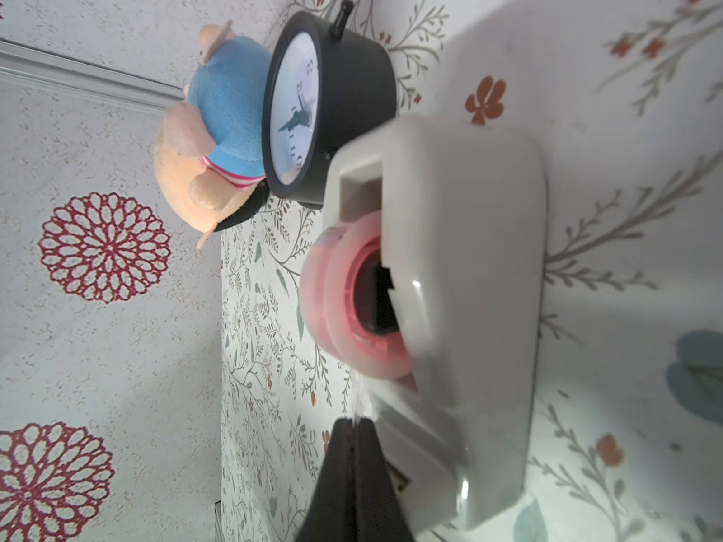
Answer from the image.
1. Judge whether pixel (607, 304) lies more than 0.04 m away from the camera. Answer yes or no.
yes
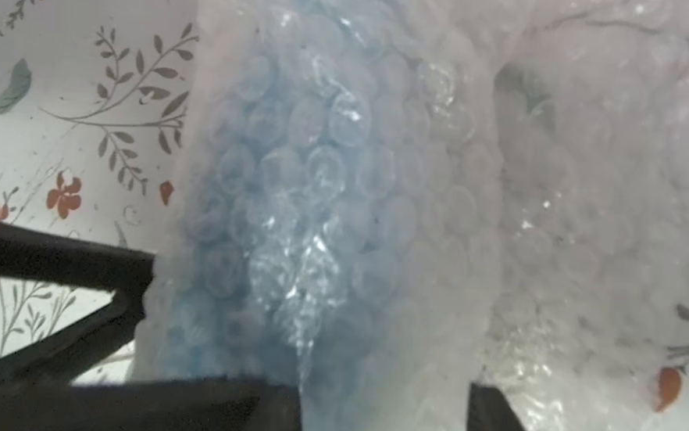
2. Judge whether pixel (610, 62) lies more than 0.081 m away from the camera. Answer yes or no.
yes
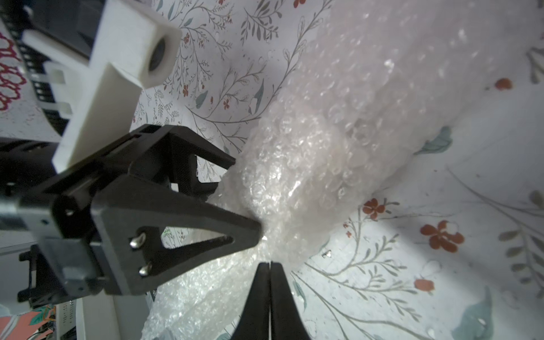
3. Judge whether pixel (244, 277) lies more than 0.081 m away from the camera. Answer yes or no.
yes
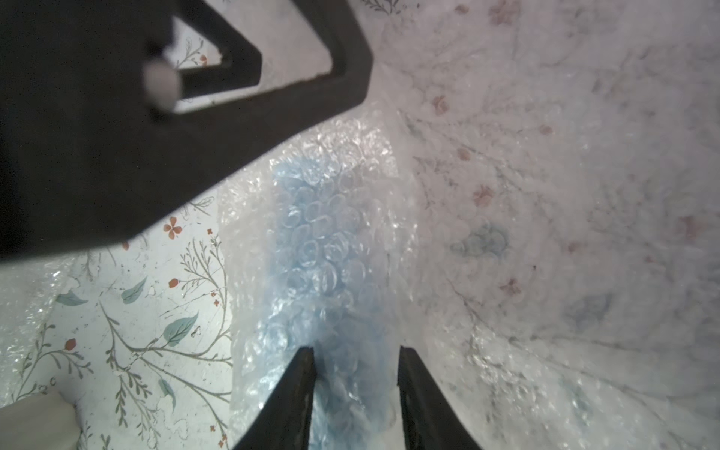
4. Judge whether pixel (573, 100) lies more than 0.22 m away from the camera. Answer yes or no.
no
